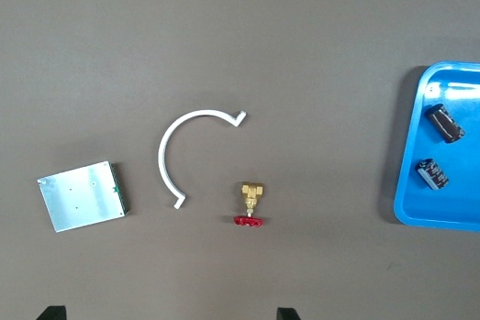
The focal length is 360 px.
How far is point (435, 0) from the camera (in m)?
0.550
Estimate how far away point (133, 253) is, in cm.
66.5
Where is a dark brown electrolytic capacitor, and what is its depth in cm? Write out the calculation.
Location: (439, 115)
Edges: (431, 107), (457, 139)
Apparent size = sqrt((457 - 431)^2 + (139 - 107)^2) = 41 px
Real size: about 6.5 cm
Distance from the camera = focal length * real size / apparent size = 360 * 6.5 / 41 = 57.1 cm
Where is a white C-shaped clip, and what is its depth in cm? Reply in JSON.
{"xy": [220, 115], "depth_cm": 58.8}
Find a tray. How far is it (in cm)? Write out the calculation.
Location: (452, 83)
Edges: (439, 63), (439, 227)
Apparent size = 227 - 63 = 164 px
Real size: about 26.5 cm
Distance from the camera = focal length * real size / apparent size = 360 * 26.5 / 164 = 58.2 cm
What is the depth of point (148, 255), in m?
0.665
